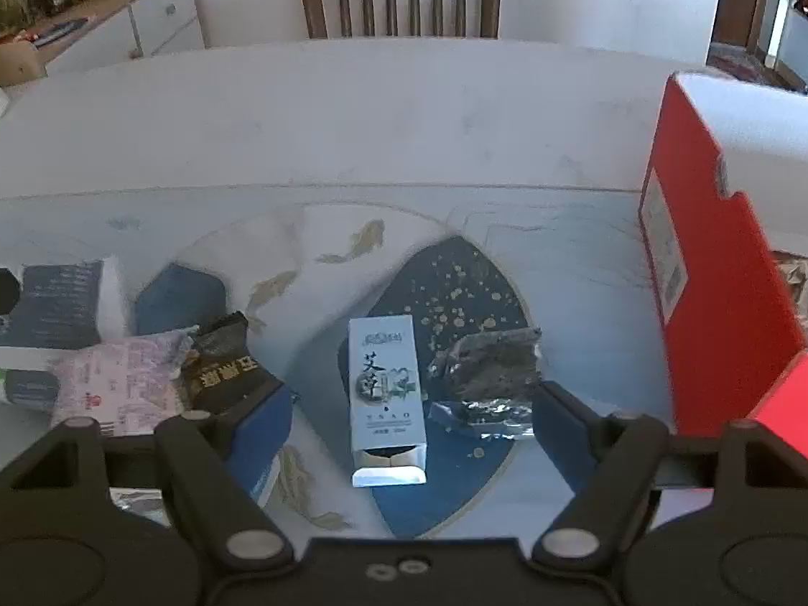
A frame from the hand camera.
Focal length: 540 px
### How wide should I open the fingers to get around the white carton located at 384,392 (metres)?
Approximately 0.03 m.

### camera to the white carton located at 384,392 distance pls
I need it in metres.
Maybe 0.23 m.

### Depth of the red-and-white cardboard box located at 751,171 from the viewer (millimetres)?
Approximately 309 mm.

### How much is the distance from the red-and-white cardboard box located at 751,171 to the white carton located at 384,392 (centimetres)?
Roughly 28 cm in a straight line.

